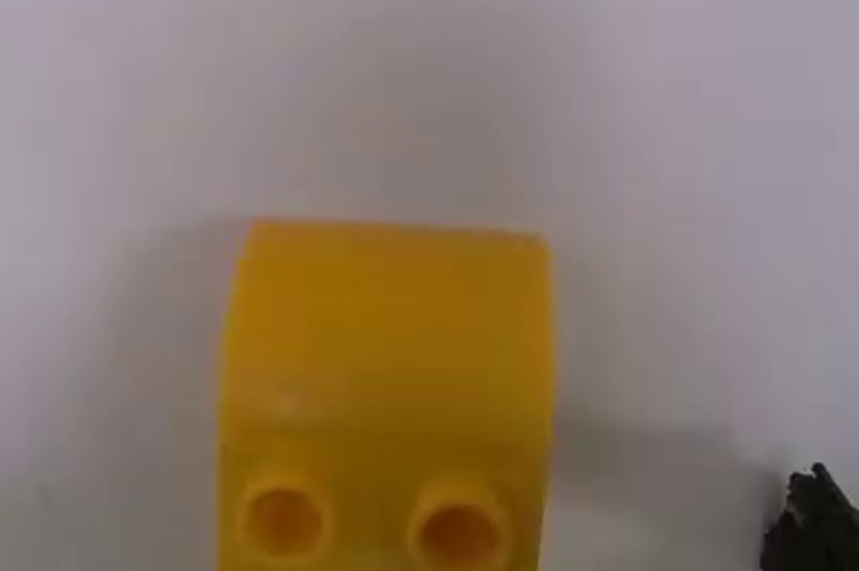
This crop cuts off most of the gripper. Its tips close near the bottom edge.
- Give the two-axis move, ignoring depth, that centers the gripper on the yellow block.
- Right 0.005 meters; up 0.019 meters
